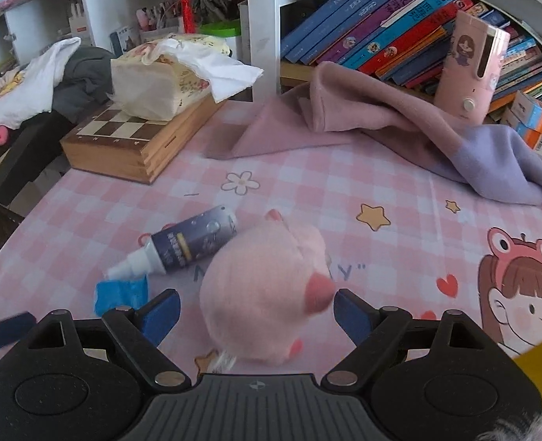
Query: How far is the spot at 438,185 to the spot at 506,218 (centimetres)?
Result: approx. 10.8 centimeters
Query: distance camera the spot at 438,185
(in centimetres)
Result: approx. 31.6 centimeters
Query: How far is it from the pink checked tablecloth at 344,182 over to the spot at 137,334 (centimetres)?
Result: approx. 27.7 centimeters
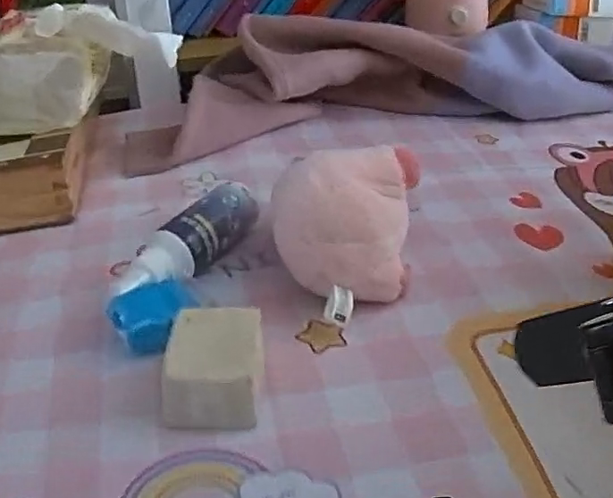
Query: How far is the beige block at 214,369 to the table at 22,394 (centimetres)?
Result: approx. 10.7 centimeters
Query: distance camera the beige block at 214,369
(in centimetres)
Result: approx. 28.1 centimeters
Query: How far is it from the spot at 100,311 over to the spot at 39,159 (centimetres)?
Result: approx. 13.2 centimeters
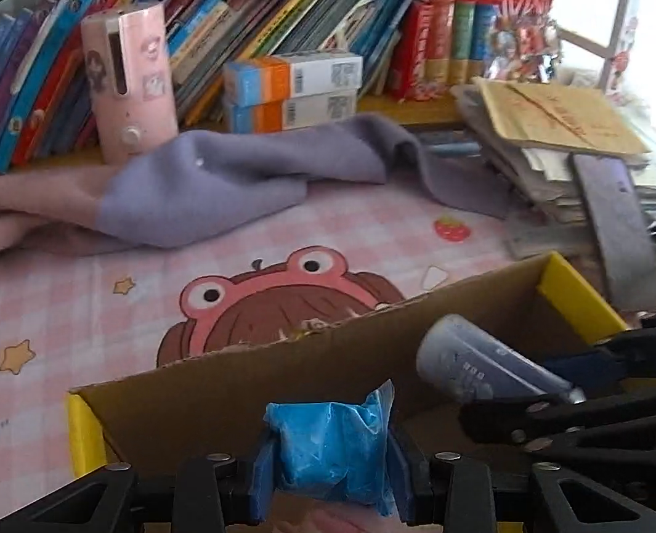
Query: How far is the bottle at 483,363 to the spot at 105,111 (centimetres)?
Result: approx. 41.3 centimeters
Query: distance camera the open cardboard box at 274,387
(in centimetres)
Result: approx. 19.3 centimeters
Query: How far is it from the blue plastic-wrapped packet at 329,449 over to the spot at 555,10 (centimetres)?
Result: approx. 79.5 centimeters
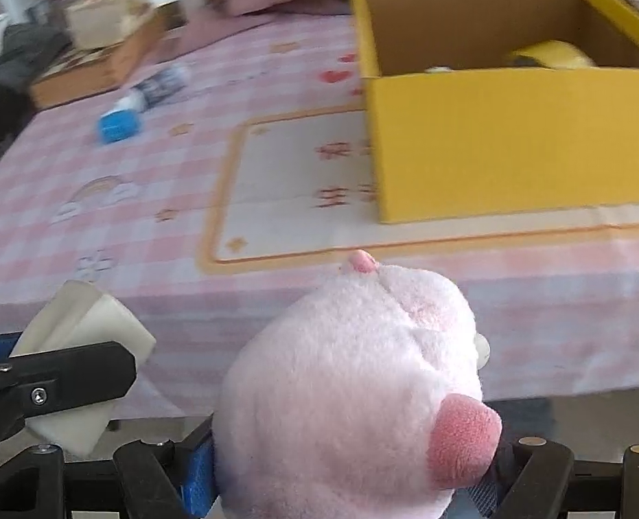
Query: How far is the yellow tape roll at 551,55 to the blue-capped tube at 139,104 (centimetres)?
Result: approx. 44.8 centimeters
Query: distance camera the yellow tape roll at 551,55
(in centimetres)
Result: approx. 36.2 centimeters
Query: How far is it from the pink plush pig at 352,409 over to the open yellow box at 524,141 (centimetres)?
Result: approx. 27.4 centimeters
